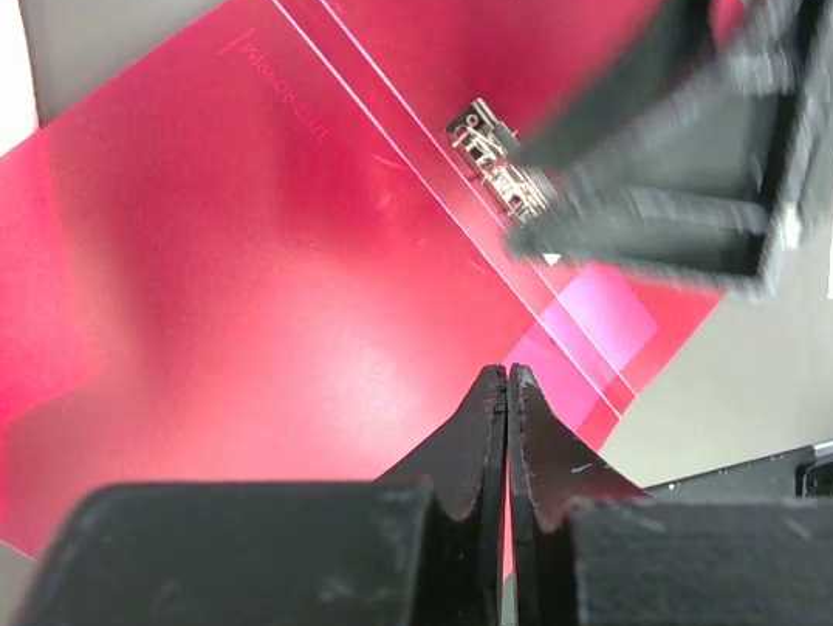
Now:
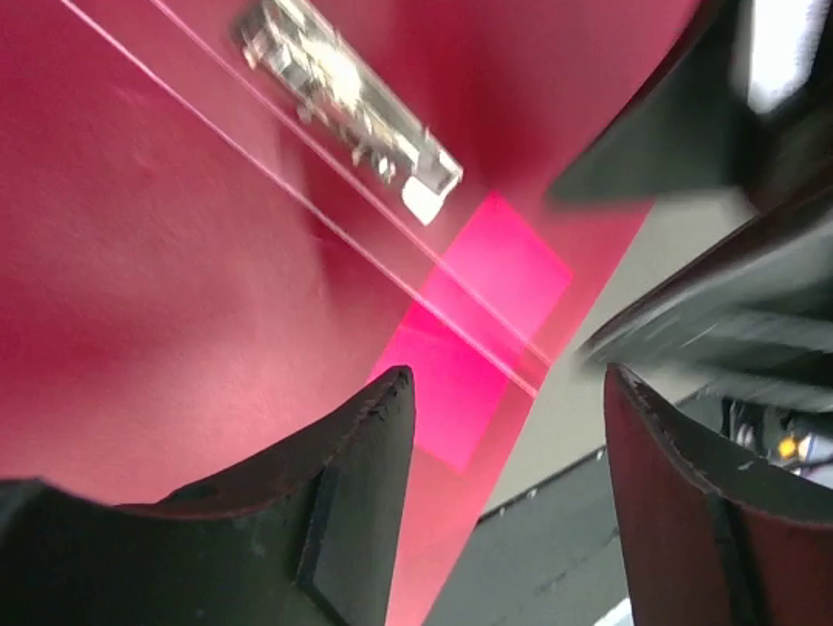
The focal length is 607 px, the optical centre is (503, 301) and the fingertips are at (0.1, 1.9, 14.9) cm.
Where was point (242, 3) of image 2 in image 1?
[455, 115]
